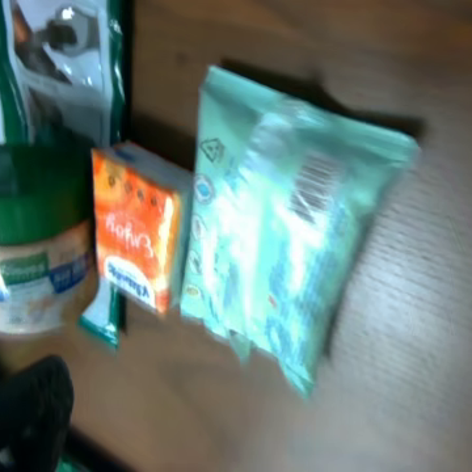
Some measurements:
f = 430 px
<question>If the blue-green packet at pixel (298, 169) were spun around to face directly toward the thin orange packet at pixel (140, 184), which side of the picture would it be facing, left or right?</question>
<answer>left</answer>
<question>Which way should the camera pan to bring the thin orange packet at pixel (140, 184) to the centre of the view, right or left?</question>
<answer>left</answer>
